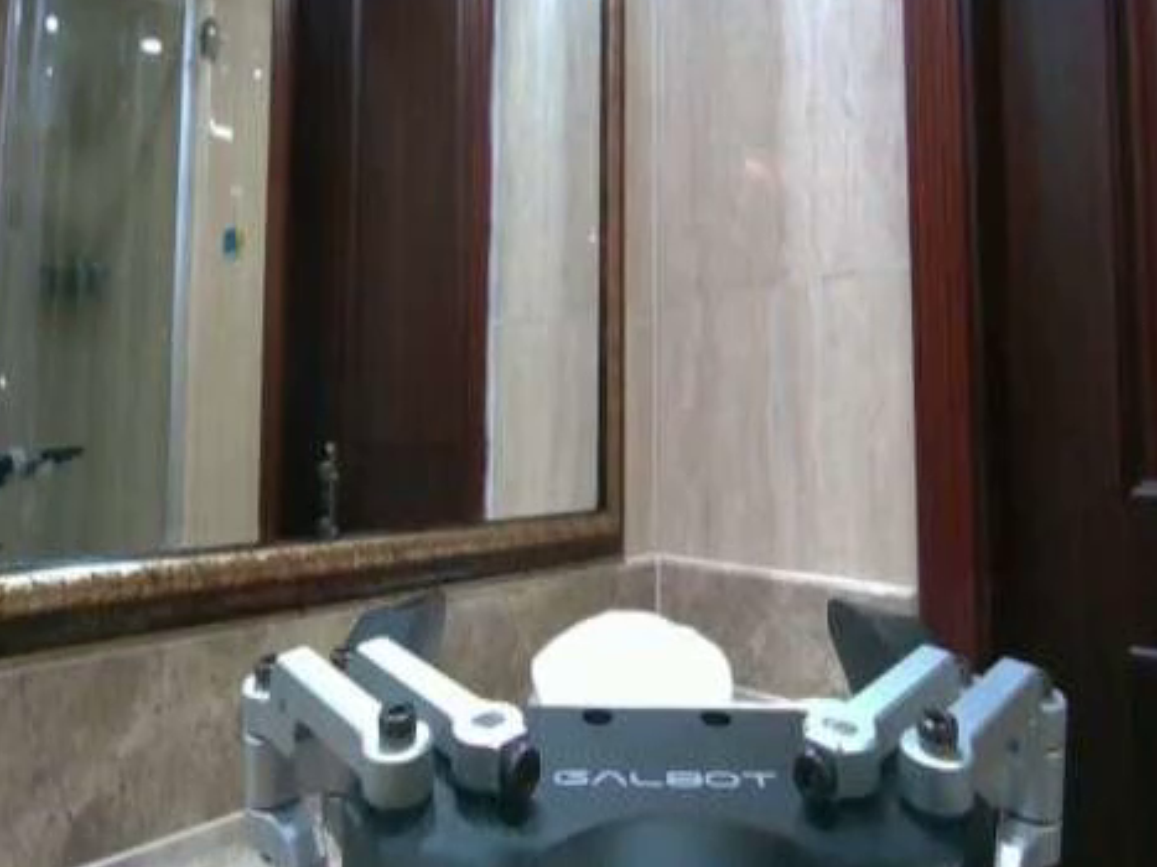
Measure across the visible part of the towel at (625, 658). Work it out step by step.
Real span ≈ 21.4 cm
Endpoints: (531, 658), (727, 658)
Apparent span = 727 − 531 = 196 px
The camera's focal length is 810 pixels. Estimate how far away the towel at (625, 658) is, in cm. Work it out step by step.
Distance = focal length × real span / apparent span = 810 × 21.4 / 196 = 88.4 cm
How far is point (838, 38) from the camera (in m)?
1.026
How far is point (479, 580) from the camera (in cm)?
90.0
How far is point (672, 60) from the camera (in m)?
1.192
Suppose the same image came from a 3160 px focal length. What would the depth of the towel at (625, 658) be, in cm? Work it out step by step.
Distance = focal length × real span / apparent span = 3160 × 21.4 / 196 = 345.0 cm
